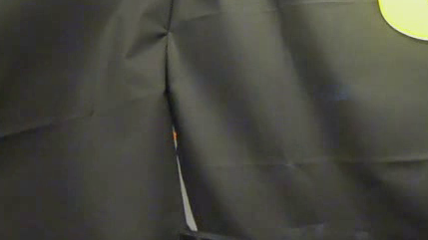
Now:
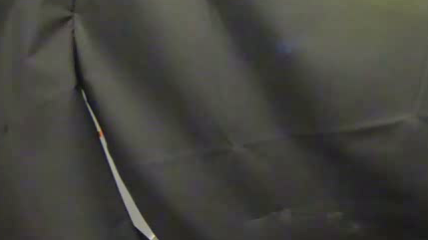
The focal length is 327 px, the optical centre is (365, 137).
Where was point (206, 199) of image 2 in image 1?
[254, 205]
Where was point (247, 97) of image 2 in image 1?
[306, 125]
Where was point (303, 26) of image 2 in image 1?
[358, 73]
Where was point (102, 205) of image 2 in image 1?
[161, 194]
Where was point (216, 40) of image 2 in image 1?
[287, 76]
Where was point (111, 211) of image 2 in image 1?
[168, 200]
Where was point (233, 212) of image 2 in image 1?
[275, 220]
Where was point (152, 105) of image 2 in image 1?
[224, 120]
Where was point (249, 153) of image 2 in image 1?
[299, 171]
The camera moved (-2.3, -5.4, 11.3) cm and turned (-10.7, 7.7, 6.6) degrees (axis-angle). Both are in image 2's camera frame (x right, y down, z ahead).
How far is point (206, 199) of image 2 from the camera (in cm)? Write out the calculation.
Match in image 1: (254, 205)
Lens distortion: too large to triangulate
Depth ~ 55.2 cm
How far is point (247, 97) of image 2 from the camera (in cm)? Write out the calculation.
Match in image 1: (306, 125)
Lens distortion: too large to triangulate
Depth ~ 52.5 cm
